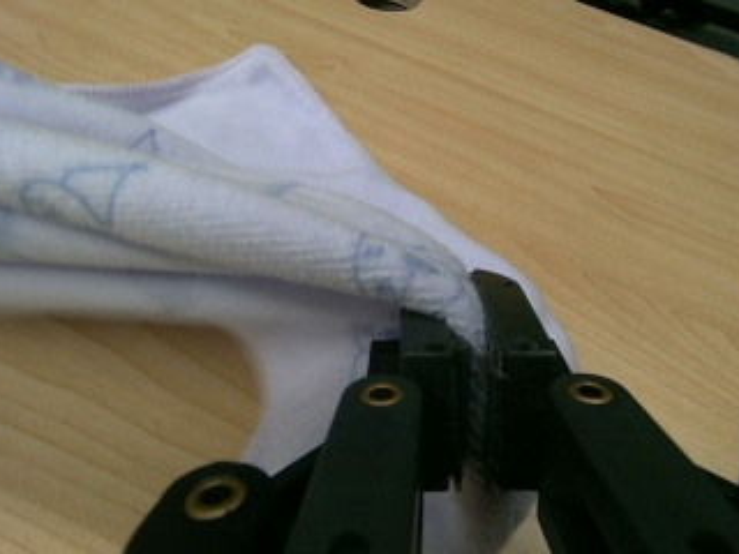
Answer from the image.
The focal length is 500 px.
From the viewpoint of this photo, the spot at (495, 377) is seventy-seven millimetres away.
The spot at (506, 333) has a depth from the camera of eighty millimetres.
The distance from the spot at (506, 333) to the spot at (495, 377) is seven millimetres.
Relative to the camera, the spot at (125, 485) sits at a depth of one hundred fifty-three millimetres.
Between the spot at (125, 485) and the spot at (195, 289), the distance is sixty-two millimetres.
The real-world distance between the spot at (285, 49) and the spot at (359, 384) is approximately two hundred sixty millimetres.
